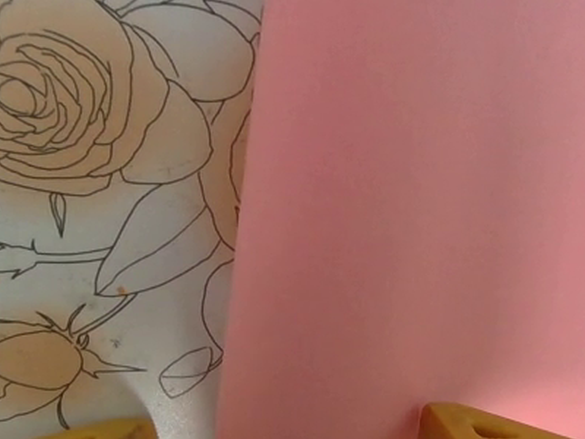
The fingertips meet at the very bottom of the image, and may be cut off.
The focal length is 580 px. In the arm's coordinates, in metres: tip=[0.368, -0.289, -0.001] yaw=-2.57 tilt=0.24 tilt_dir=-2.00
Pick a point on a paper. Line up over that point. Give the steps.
Paper: pixel (478, 161)
Going straight down, the gripper lands at: (277, 430)
Error right in the picture ≈ 0.030 m
Error up in the picture ≈ 0.043 m
Picture right, in the arm's axes = (cos(yaw), sin(yaw)) = (cos(-2.57), sin(-2.57)) = (-0.841, -0.541)
Picture up, in the arm's axes = (-sin(yaw), cos(yaw)) = (0.541, -0.841)
Move = error right · picture right + error up · picture up = 0.030 · (-0.841, -0.541) + 0.043 · (0.541, -0.841) = (-0.002, -0.052) m
Target = tip + move = (0.368, -0.289) + (-0.002, -0.052) = (0.366, -0.341) m
Length of the move = √((-0.002)² + (-0.052)²) = 0.052 m
Lined up to begin with (within 0.02 m)? 0.052 ≥ 0.02, so no
